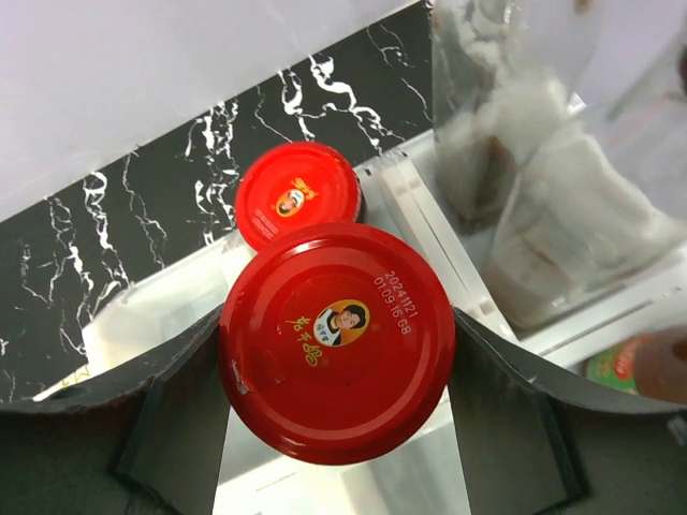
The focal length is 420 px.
The spot at (x=155, y=320) or the spot at (x=392, y=333): which one is nearer the camera? Answer: The spot at (x=392, y=333)
The spot at (x=53, y=284) or the spot at (x=660, y=238): which one is nearer the camera? Answer: The spot at (x=660, y=238)
The spot at (x=547, y=341) or the spot at (x=317, y=25): which one is nearer the camera? Answer: The spot at (x=547, y=341)
Between the spot at (x=53, y=284) and the spot at (x=392, y=333), what's the distance? Answer: 411 millimetres
How far does the spot at (x=155, y=320) sit from the spot at (x=660, y=238)? Answer: 348 millimetres
Along the viewing direction, how far away is the spot at (x=116, y=268)? Answer: 389 millimetres
From the spot at (x=116, y=268), how far is the spot at (x=317, y=25)? Answer: 292 millimetres
